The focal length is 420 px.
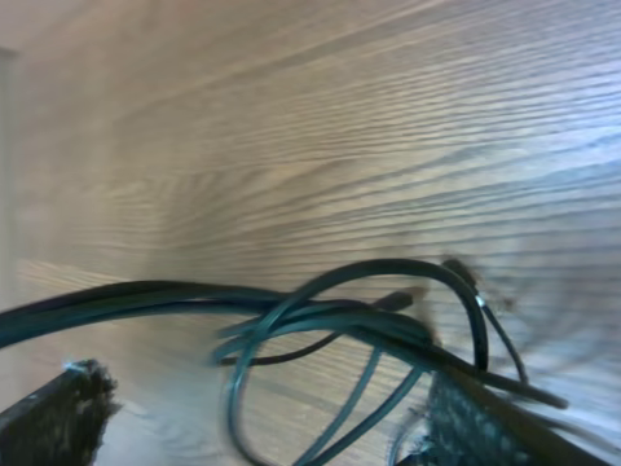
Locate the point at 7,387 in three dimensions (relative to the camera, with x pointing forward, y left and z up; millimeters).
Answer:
(768, 593, -303)

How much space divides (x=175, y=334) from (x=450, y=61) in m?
0.379

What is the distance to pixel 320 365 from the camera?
345 millimetres

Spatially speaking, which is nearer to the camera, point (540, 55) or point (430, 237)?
point (540, 55)

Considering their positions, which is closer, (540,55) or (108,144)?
(540,55)

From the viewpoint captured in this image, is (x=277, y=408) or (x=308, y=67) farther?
(x=277, y=408)

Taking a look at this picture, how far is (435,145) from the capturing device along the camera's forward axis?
282 millimetres

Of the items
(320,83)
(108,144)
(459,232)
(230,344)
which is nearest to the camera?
(459,232)

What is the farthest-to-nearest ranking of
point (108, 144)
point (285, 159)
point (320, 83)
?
point (108, 144) > point (285, 159) > point (320, 83)

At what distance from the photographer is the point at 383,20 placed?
0.299m

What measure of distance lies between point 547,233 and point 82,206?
1.891 feet

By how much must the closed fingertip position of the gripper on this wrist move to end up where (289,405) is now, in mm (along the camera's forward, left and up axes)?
(273, 11, -117)

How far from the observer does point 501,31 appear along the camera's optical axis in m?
0.256

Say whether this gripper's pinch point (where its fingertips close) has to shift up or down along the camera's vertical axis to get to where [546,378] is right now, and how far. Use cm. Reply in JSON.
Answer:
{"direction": "down", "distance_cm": 4.9}

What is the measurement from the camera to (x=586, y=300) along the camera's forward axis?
0.783 feet

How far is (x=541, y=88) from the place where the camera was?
0.246m

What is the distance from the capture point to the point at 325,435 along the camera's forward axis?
0.345 metres

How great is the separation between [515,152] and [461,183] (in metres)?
0.035

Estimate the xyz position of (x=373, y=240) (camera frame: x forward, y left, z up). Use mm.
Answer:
(312, -45, -5)

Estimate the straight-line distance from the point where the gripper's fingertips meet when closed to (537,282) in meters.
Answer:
0.209

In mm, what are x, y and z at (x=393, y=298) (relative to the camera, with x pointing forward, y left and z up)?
(304, -58, -46)

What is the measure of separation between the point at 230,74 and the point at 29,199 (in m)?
0.541

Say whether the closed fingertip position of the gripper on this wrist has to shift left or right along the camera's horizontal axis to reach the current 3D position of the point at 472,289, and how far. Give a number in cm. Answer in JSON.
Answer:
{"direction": "right", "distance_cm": 11.0}

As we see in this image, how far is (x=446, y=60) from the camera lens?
27.5 centimetres

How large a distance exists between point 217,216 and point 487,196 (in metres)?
0.246

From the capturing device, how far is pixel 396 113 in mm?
296

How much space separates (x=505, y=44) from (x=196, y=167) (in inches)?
11.53
